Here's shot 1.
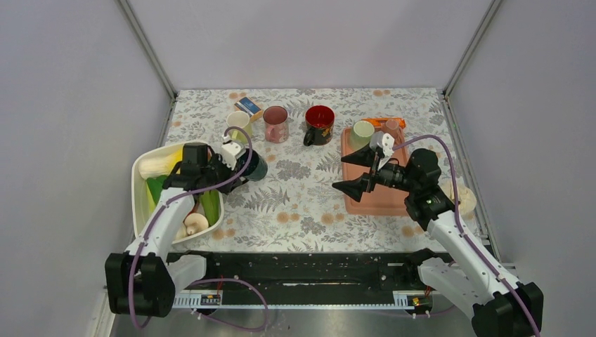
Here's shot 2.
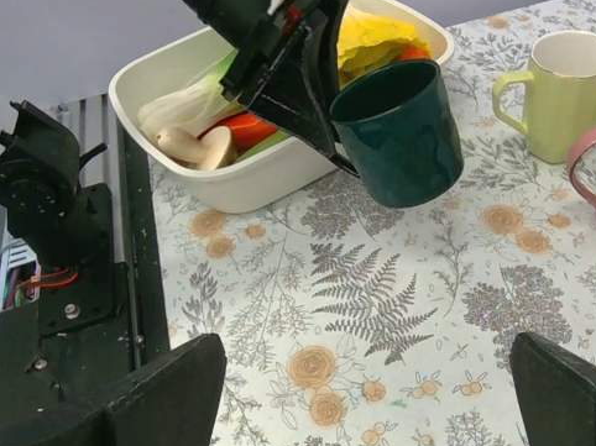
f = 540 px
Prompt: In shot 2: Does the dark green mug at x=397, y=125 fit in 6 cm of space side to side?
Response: No

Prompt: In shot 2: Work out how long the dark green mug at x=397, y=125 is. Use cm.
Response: Approximately 11.4 cm

